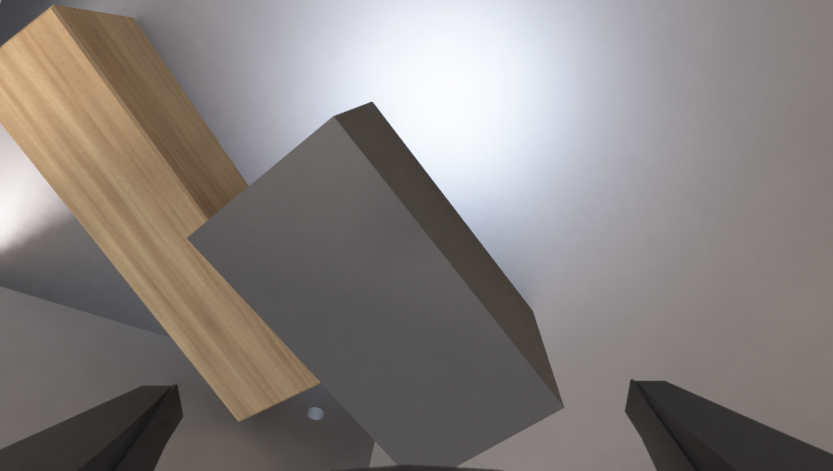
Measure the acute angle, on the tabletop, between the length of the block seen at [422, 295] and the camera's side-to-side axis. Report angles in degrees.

about 52°

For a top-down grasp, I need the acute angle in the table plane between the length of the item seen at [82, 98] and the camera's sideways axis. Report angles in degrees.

about 60°

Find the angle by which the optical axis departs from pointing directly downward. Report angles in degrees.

about 19°

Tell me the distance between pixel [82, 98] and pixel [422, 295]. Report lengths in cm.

about 10.6 cm

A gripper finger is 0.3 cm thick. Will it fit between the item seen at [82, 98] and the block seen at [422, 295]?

yes

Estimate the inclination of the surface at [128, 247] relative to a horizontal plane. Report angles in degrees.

about 0°

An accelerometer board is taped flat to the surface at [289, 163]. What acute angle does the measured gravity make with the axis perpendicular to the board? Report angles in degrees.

about 0°

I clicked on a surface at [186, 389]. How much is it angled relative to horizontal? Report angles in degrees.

about 90°

